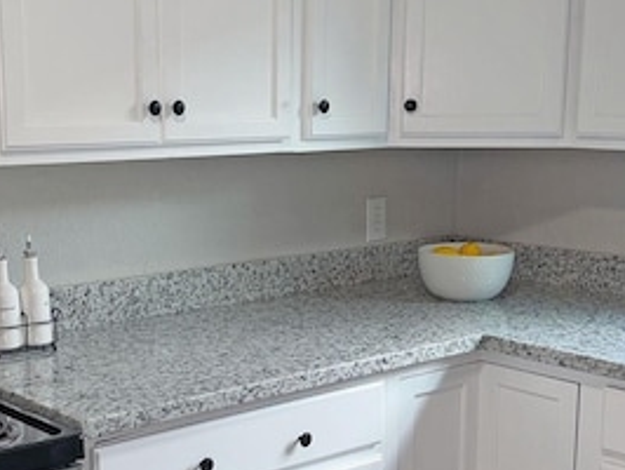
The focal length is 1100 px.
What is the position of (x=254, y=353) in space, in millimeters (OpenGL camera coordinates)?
(-122, -251, -2317)

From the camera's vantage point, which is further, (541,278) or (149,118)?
(541,278)

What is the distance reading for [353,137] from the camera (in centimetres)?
277

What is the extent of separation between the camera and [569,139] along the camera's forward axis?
280 centimetres

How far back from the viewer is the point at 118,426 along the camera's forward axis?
6.20ft

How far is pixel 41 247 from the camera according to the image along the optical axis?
2482 mm

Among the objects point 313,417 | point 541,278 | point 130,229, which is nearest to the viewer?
point 313,417

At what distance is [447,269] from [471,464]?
516mm

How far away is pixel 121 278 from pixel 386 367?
0.69 m

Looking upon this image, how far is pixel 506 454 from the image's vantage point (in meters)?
2.56

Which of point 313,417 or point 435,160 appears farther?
point 435,160

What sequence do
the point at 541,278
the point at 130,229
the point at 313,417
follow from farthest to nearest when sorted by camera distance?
the point at 541,278 → the point at 130,229 → the point at 313,417

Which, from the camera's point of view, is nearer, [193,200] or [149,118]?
[149,118]

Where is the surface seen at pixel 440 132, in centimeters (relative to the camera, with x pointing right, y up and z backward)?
(32, 26, -286)

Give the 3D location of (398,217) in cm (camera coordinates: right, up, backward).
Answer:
(25, 5, -328)

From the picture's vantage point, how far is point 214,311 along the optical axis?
2.75 m

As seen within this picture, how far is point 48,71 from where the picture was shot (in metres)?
2.13

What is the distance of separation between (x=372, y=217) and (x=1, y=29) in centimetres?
142

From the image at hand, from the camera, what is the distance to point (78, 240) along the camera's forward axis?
2.54m

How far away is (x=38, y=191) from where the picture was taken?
2.47 meters

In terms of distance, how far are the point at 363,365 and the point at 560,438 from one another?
0.50 m

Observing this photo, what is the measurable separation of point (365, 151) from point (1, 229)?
1159mm

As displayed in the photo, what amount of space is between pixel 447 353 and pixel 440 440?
22 cm
